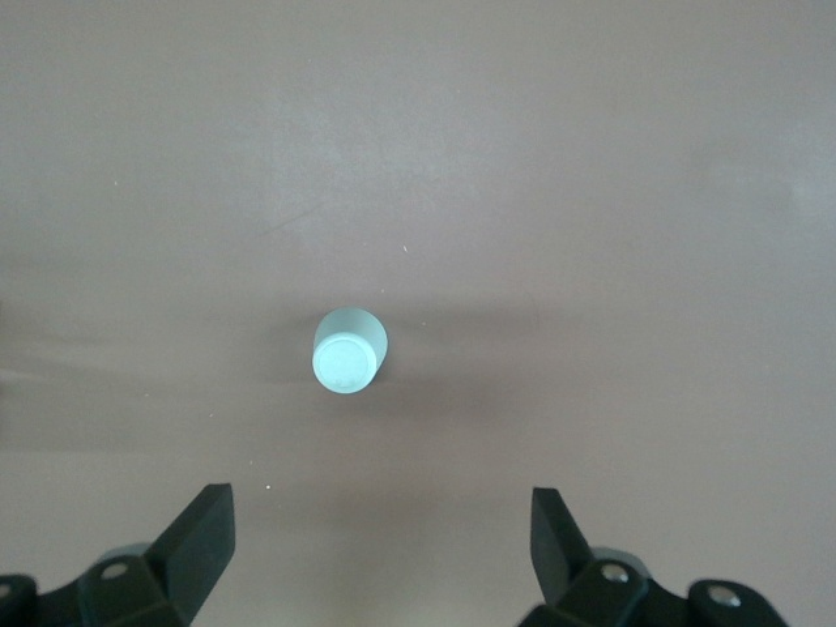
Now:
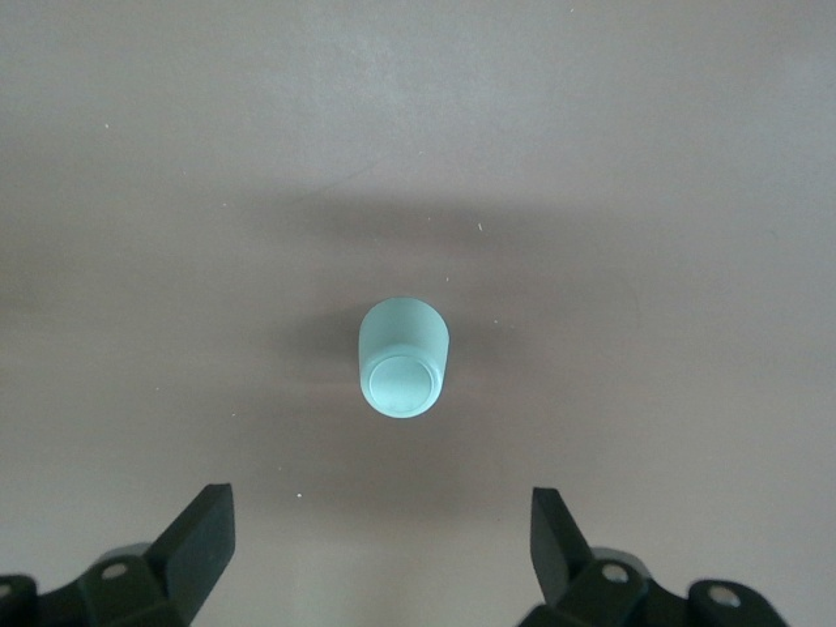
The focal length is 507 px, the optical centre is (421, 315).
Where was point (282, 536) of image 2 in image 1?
[254, 528]
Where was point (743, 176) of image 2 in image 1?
[599, 202]
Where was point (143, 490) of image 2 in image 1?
[130, 491]
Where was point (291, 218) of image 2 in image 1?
[258, 248]
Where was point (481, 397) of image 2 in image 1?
[417, 389]
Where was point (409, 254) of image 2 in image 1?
[351, 272]
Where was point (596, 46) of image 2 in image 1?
[478, 114]
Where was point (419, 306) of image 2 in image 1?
[361, 312]
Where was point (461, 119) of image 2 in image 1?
[385, 169]
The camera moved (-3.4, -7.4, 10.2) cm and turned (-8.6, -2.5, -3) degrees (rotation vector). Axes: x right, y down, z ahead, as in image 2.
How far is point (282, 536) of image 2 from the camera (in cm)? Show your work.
In image 1: (254, 528)
Lens distortion: small
Corrected for the turn = (254, 528) rotated by (8.6, 2.5, 3) degrees = (277, 433)
Shift in y = 433 - 536 = -103 px
Pixels from centre = 433 - 315 = 118 px
Depth = (focal length * move down - pixels from centre * move ahead) / shift = (507 * (-7.4) - 118 * 10.2) / (-103) = (-3751.8 - 1203.6) / (-103) = -4955.4 / (-103) = 48.1 cm
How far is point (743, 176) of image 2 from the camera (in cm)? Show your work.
In image 1: (599, 202)
Lens distortion: small
Corrected for the turn = (599, 202) rotated by (8.6, 2.5, 3) degrees = (641, 127)
Shift in x = 641 - 743 = -102 px
Pixels from centre = 641 - 421 = 220 px
Depth = (focal length * move right - pixels from centre * move ahead) / shift = (507 * (-3.4) - 220 * 10.2) / (-102) = (-1723.8 - 2244) / (-102) = -3967.8 / (-102) = 38.9 cm
